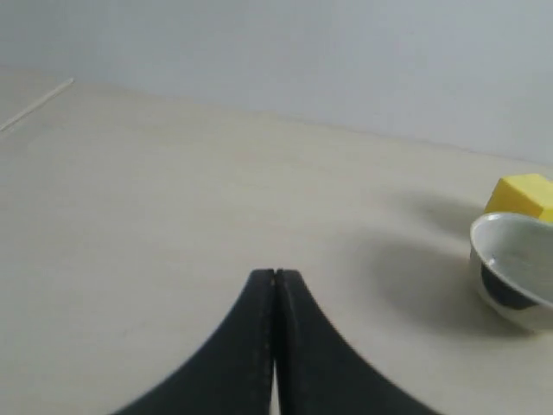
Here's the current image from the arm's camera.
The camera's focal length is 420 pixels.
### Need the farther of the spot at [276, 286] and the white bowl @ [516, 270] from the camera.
The white bowl @ [516, 270] lies farther out.

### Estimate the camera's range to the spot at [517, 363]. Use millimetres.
About 339 millimetres from the camera.

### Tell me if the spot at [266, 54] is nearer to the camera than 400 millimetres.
no

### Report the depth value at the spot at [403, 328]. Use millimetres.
Its depth is about 352 millimetres.

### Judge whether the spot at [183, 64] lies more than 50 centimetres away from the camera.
yes

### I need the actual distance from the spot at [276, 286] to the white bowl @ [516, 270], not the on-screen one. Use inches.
The distance is about 15.4 inches.

